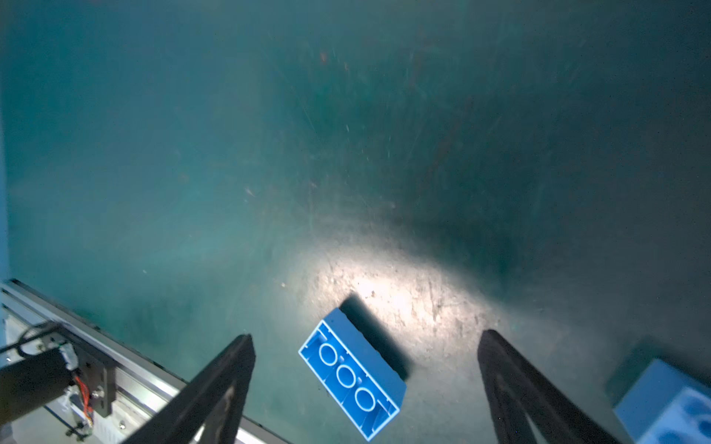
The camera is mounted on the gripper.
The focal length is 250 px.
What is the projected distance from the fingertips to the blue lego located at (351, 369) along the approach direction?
Approximately 3.1 centimeters.
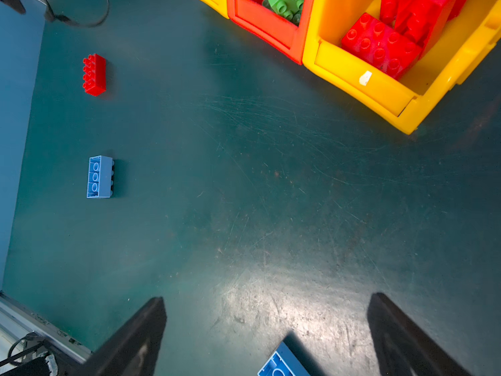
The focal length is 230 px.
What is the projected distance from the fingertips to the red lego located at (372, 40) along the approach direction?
Approximately 17.2 centimeters.
